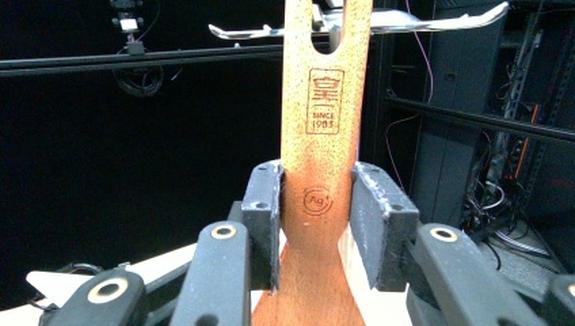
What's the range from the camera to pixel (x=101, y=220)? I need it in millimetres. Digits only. 1018
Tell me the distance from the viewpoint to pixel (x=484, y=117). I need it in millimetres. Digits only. 1055
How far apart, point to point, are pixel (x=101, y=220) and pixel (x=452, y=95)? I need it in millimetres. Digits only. 1440
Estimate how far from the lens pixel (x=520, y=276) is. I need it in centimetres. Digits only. 140.4
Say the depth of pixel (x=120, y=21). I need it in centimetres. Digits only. 84.5
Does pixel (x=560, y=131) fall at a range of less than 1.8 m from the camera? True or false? true
